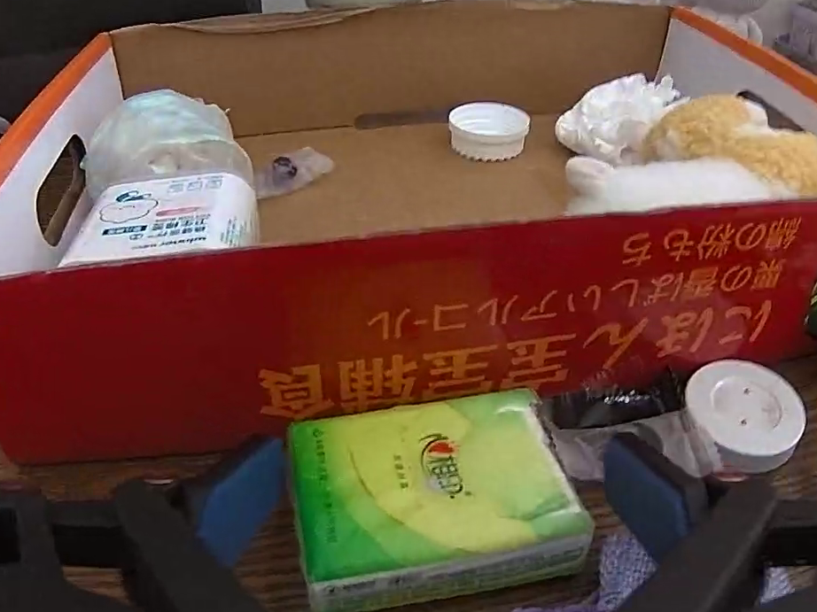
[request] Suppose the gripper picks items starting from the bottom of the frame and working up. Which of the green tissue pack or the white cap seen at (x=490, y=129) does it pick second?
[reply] The white cap.
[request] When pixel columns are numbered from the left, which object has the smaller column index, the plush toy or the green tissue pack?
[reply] The green tissue pack.
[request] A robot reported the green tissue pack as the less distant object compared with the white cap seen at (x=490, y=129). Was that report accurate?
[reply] Yes.
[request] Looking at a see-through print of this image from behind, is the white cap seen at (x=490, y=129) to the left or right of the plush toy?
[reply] Right.
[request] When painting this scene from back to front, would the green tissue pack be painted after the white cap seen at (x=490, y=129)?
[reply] Yes.
